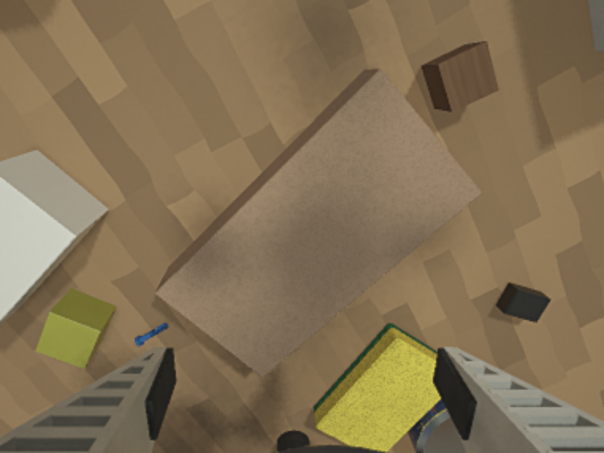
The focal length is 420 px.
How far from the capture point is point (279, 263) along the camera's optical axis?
0.852ft

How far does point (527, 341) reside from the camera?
34.6 centimetres

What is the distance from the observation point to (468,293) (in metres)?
0.327

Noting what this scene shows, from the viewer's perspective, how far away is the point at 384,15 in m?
0.259

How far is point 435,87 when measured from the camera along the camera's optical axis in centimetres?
26.2

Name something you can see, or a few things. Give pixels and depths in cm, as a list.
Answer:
- cube (75, 328): 27.1 cm
- block (460, 76): 24.6 cm
- sponge (381, 392): 32.1 cm
- bolt (149, 334): 30.9 cm
- box (319, 225): 25.4 cm

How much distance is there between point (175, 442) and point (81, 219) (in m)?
0.221

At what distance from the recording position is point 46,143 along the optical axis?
0.265 metres

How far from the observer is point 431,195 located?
0.254 m

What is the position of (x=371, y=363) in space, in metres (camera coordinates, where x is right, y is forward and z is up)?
(0.052, 0.315, -0.104)

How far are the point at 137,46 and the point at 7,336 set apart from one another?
23.5 centimetres

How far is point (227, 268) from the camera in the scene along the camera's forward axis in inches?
10.16

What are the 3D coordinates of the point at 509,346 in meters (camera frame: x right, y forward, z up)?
(0.168, 0.346, -0.098)
